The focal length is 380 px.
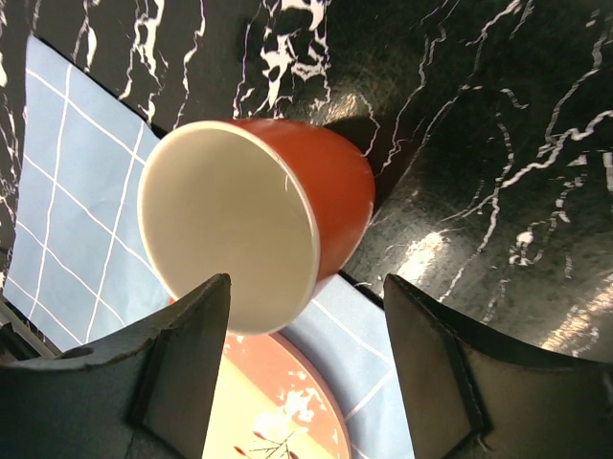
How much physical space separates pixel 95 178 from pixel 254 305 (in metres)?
0.23

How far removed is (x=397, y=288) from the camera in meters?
0.13

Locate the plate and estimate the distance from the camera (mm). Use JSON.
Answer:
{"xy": [287, 402], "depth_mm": 282}

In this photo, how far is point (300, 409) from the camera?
10.94 inches

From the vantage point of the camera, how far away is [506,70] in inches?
6.66

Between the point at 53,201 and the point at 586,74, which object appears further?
the point at 53,201

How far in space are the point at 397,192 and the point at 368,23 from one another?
0.09 metres

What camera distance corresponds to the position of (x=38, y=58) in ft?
0.99

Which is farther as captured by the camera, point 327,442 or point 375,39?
point 327,442

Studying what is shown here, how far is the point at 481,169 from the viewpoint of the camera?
186 mm

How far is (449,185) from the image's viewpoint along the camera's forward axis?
7.66 inches

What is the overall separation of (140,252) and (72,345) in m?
0.19

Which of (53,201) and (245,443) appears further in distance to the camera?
(53,201)

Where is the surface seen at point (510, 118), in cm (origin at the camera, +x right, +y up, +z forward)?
(9.3, 5.4, 17.4)

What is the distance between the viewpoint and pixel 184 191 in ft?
0.54

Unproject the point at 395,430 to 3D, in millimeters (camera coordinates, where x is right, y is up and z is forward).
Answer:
(58, -135, 254)

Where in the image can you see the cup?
(268, 216)

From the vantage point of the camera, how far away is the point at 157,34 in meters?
0.25

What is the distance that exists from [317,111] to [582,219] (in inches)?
5.68
